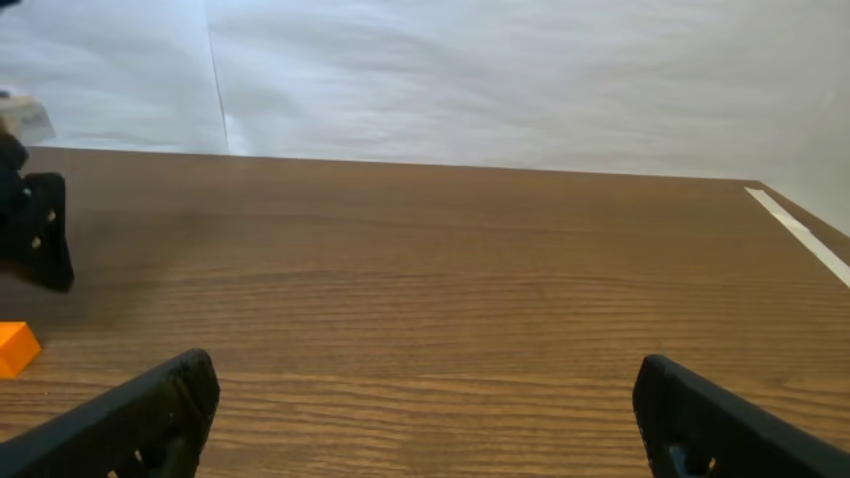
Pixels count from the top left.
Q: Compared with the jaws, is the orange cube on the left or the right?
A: left
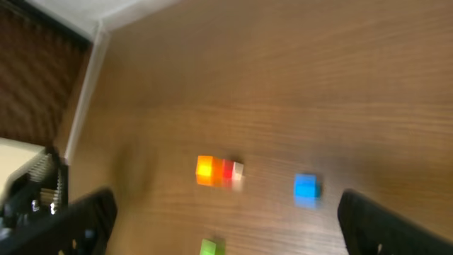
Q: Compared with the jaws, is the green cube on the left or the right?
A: left
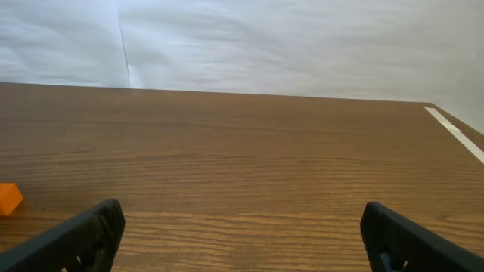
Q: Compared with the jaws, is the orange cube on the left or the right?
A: left
